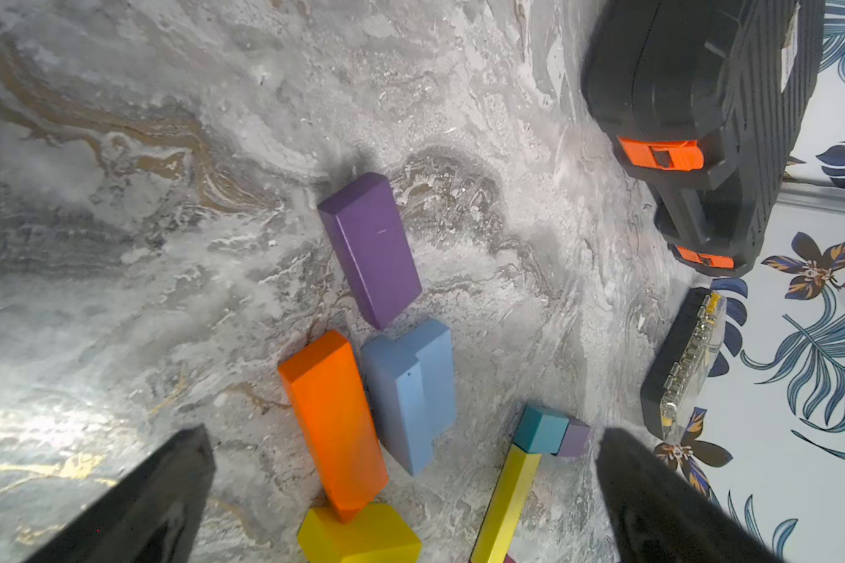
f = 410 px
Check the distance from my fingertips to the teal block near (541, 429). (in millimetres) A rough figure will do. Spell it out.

two hundred seventy-two millimetres

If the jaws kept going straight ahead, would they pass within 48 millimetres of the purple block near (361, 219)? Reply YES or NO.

YES

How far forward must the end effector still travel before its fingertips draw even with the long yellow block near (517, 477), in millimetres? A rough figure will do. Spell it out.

one hundred thirty-seven millimetres

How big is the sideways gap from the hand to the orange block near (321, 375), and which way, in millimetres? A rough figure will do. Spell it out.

left by thirty-four millimetres

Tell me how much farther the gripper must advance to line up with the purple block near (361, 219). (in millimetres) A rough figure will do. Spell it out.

eighty-six millimetres

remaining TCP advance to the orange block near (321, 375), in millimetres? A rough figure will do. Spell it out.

sixty-two millimetres

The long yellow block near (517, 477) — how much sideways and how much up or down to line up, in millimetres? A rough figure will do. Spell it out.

right by eighty-eight millimetres, then down by two hundred nineteen millimetres

